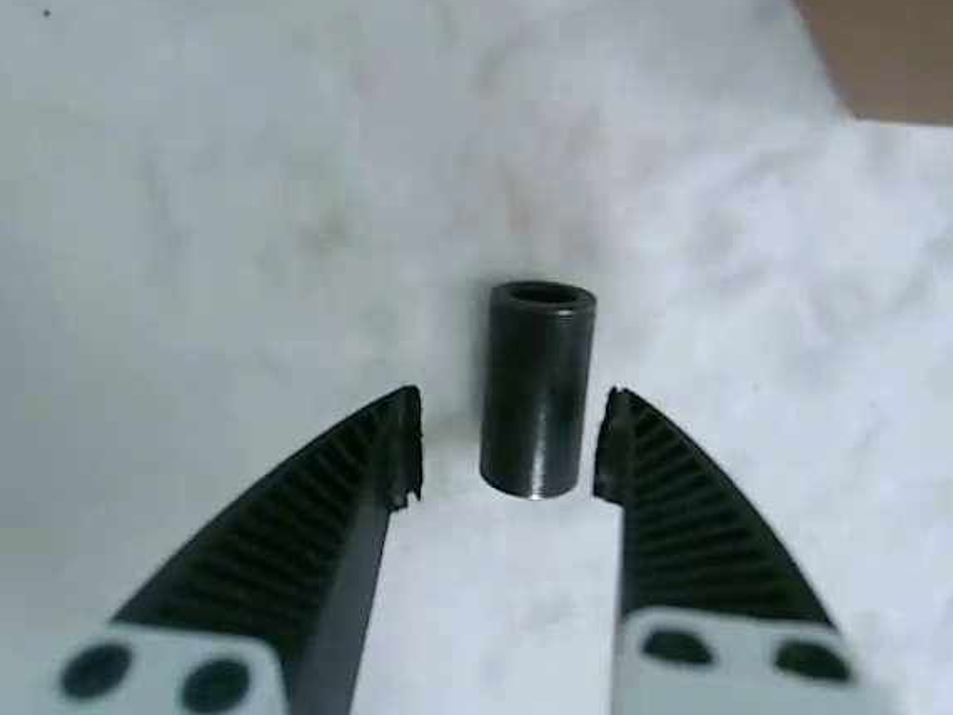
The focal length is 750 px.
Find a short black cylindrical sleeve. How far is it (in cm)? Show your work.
Pixel: (539, 390)
Edge pixels: (523, 496), (545, 282)
Apparent span = √((545 − 523)² + (496 − 282)²) = 215 px
Actual span ≈ 3.6 cm
Distance = focal length × actual span ÷ apparent span = 750 × 3.6 ÷ 215 = 12.6 cm
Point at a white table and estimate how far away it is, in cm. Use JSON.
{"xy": [171, 164], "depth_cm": 12.6}
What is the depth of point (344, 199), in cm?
12.9
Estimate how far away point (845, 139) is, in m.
0.13
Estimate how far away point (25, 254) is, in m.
0.13
